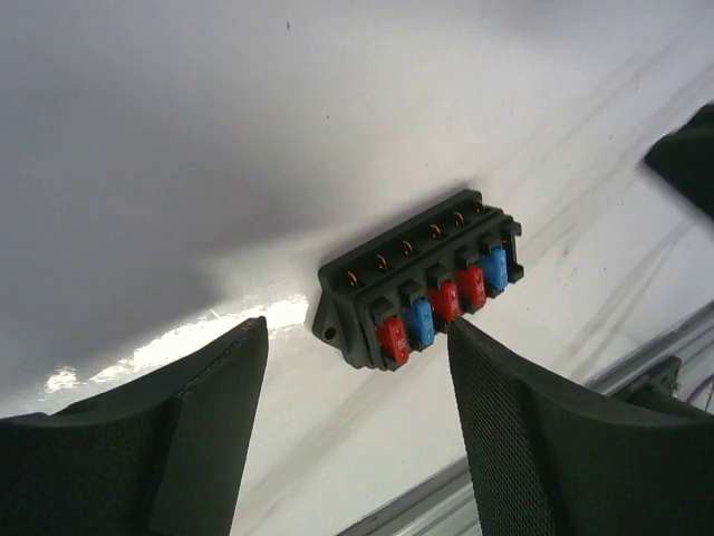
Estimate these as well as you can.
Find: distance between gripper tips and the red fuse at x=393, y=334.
25 mm.
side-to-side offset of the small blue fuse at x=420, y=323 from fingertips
31 mm to the right.
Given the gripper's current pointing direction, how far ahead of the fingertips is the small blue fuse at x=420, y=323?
11 mm.
